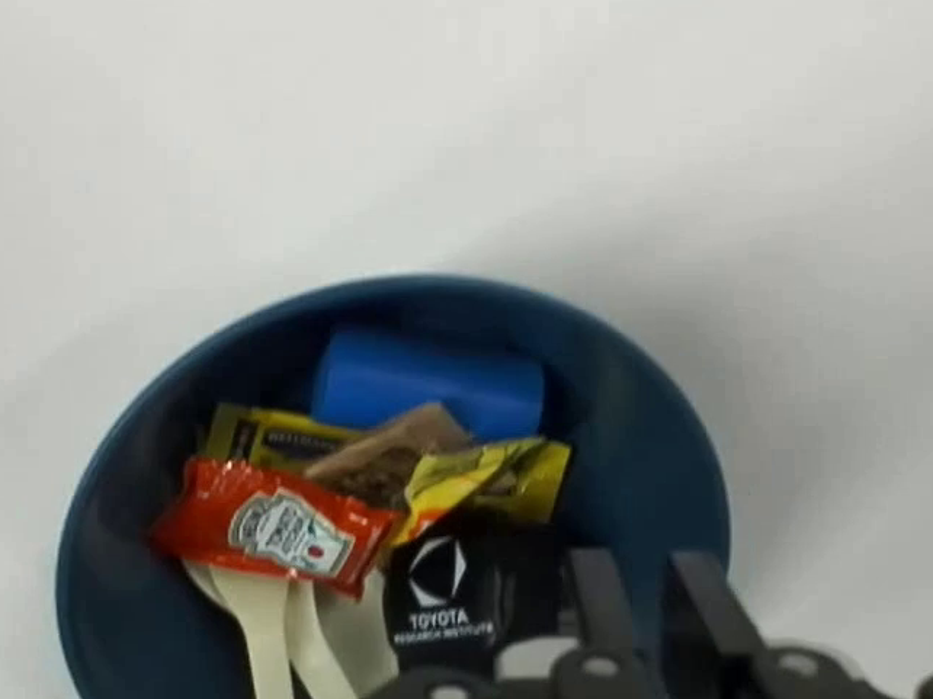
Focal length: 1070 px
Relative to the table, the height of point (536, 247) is 0 mm.
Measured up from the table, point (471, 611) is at 53 mm.
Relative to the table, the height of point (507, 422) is 33 mm.
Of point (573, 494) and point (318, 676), point (318, 676) is higher.
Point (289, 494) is 41 mm above the table.
